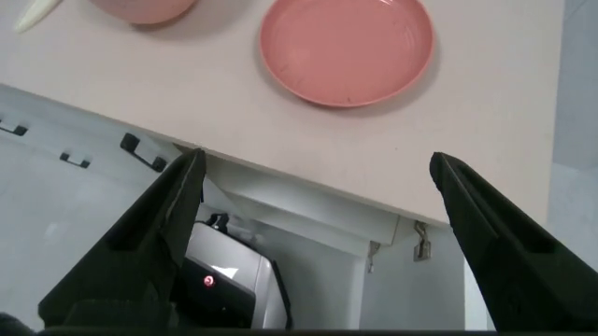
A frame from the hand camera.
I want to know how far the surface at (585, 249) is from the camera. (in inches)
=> 38.0 in, roughly.
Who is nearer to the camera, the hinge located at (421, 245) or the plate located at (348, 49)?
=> It's the plate.
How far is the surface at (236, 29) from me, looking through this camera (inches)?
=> Somewhere near 14.0 in.
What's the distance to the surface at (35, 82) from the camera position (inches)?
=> Roughly 13.4 in.
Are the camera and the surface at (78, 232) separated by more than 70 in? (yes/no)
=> No.
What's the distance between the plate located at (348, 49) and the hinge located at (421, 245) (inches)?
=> They're about 10.3 in apart.
